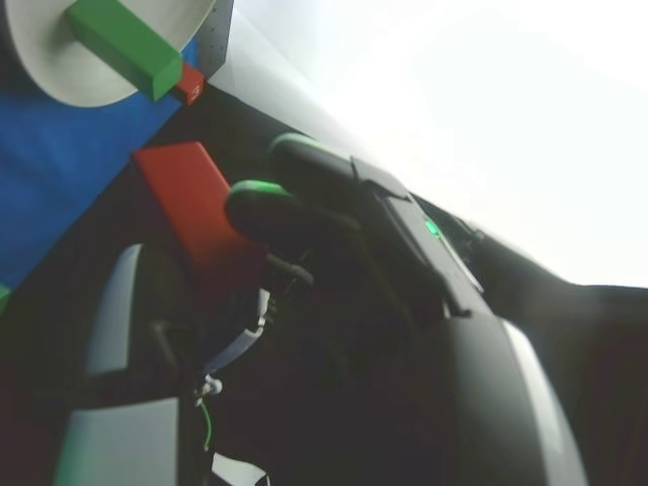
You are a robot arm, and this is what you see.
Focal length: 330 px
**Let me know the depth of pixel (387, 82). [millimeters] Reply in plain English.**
Pixel (387, 82) appears at a camera distance of 431 mm.

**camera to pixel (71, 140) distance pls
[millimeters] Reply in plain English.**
In camera coordinates, pixel (71, 140) has a depth of 285 mm.

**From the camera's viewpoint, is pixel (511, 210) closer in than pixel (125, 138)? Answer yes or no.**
No.

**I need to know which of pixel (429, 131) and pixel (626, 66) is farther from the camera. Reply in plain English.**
Of pixel (429, 131) and pixel (626, 66), the one with the larger depth is pixel (429, 131).

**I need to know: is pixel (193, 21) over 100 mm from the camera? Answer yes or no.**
Yes.

